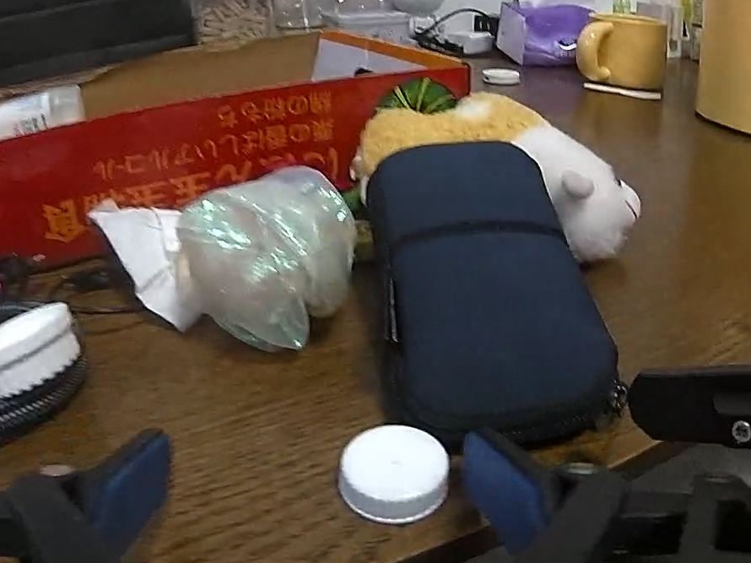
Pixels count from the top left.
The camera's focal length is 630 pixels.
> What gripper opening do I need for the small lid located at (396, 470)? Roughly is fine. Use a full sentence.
A grasp on the small lid located at (396, 470) requires a jaw opening of about 0.03 metres.
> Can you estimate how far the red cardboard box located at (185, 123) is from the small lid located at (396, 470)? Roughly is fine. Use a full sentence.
The estimated distance from the red cardboard box located at (185, 123) to the small lid located at (396, 470) is 0.20 metres.
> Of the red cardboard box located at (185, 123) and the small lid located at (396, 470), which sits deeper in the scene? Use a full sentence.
Checking the red cardboard box located at (185, 123) against the small lid located at (396, 470), the farther from the camera turns out to be the red cardboard box.
